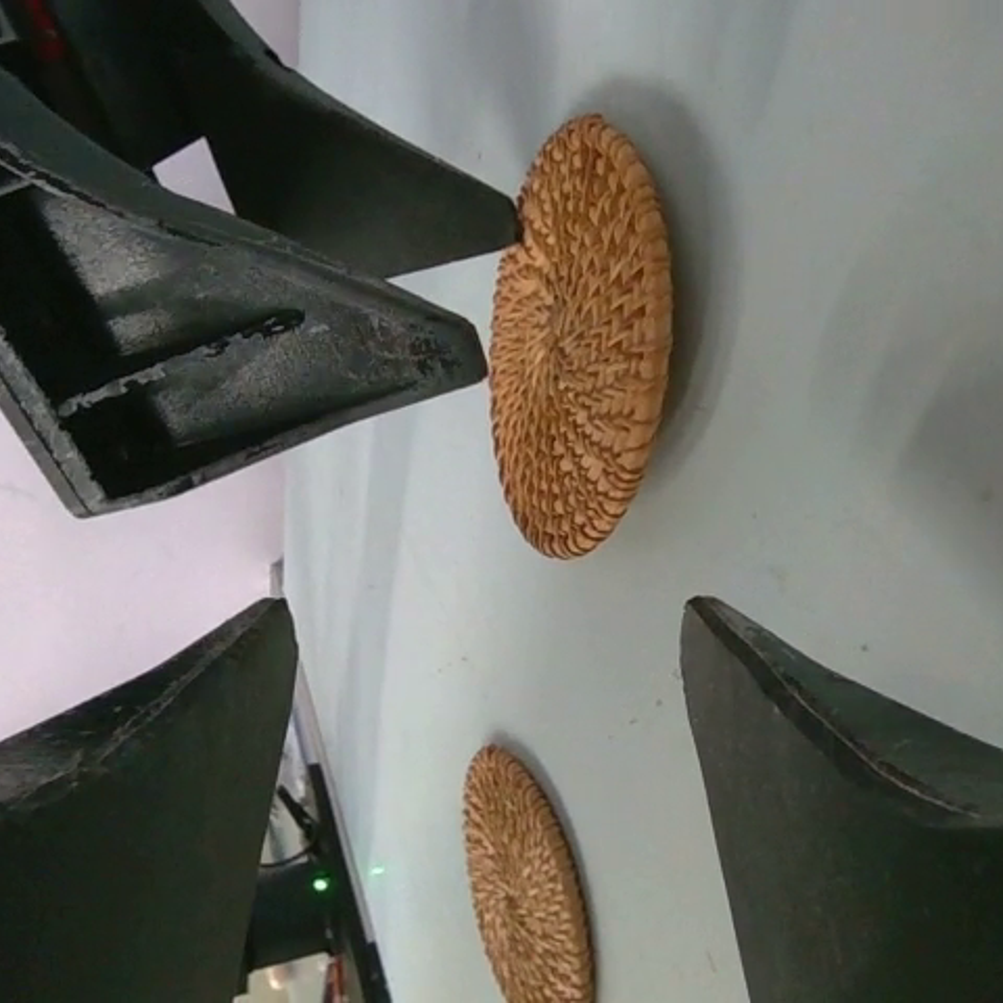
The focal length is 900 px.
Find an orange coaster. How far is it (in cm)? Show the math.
Pixel: (579, 308)
Endpoints: (563, 557), (598, 116)
Span in pixels = √((598 − 563)² + (557 − 116)²) = 442 px
True span ≈ 10.4 cm
Distance from the camera = focal length × true span / span in pixels = 900 × 10.4 / 442 = 21.2 cm
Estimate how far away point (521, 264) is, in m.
0.25
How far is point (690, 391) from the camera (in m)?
0.19
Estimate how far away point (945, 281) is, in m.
0.13
